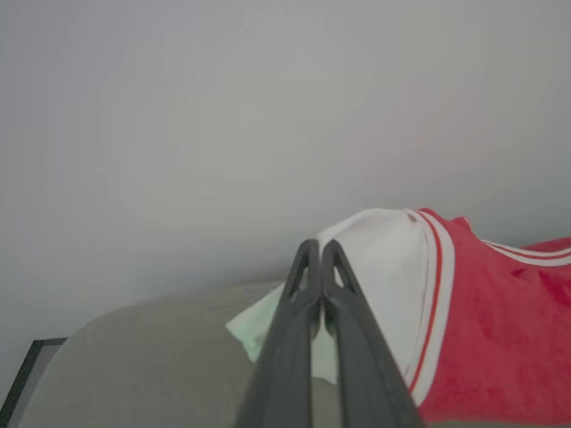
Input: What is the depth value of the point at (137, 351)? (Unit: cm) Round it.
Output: Roughly 32 cm
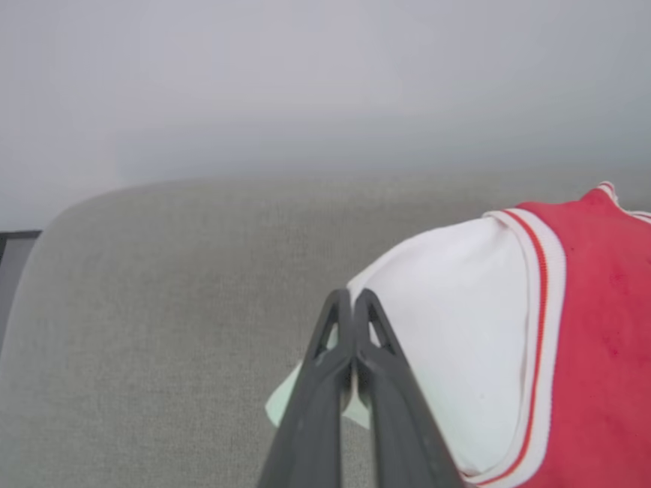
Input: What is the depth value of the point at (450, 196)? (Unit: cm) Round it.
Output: Roughly 35 cm
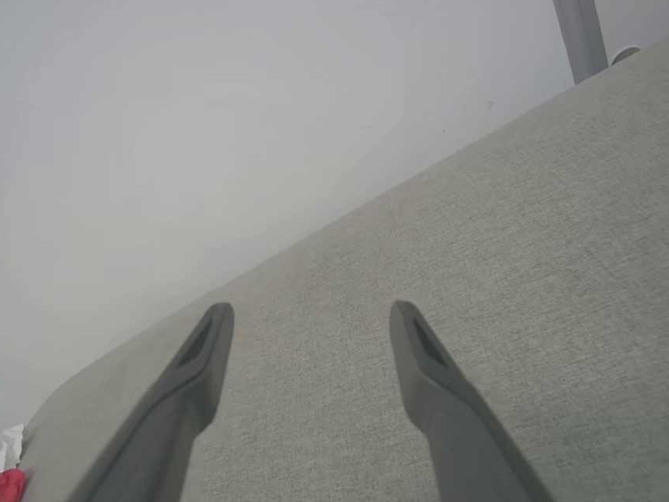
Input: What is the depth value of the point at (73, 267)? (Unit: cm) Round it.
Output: Roughly 64 cm
